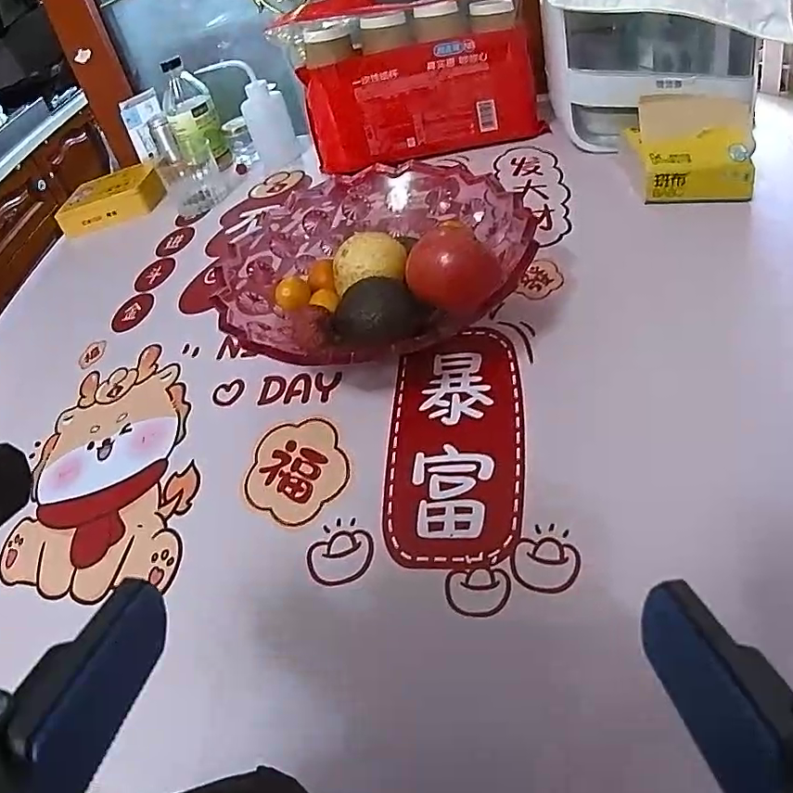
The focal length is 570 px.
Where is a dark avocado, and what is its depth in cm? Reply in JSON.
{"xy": [378, 309], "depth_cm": 38.8}
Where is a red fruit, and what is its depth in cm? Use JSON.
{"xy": [455, 274], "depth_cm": 37.7}
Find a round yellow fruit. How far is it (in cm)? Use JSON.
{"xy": [373, 254], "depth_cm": 43.3}
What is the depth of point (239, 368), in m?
0.492
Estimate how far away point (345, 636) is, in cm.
32.7
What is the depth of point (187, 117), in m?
0.696
